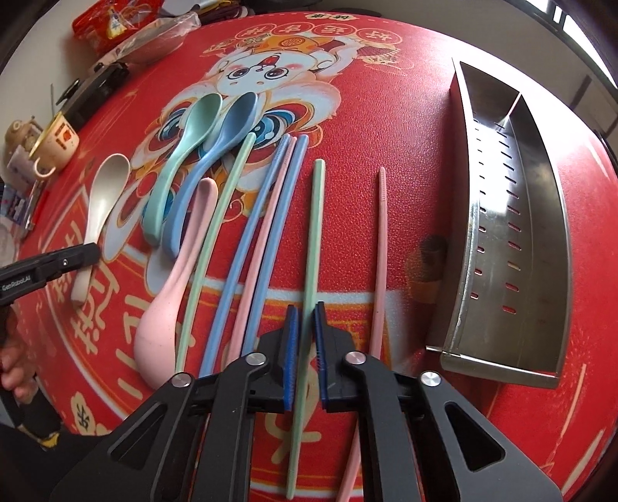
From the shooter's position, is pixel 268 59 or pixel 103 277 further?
pixel 268 59

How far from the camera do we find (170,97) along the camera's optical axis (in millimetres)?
226

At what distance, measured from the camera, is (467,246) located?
0.294 ft

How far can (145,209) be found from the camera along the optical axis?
16.7 cm

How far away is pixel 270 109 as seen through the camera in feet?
0.608

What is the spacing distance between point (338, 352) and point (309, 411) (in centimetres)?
6.1

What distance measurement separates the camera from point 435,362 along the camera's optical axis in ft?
0.366

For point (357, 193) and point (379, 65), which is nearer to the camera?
point (357, 193)

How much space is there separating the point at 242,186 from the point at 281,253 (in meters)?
0.060

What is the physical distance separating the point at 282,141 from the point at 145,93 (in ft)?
1.027

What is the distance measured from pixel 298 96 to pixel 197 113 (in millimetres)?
96

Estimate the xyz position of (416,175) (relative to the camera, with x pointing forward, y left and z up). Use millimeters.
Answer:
(149, -79, 57)

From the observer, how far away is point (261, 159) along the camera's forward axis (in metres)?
0.166

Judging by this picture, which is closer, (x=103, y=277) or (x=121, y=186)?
(x=103, y=277)

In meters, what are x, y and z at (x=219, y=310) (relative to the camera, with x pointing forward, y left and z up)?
(0.131, 0.050, -0.031)

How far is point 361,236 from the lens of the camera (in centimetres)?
13.9

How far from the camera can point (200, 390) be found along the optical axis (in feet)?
0.204
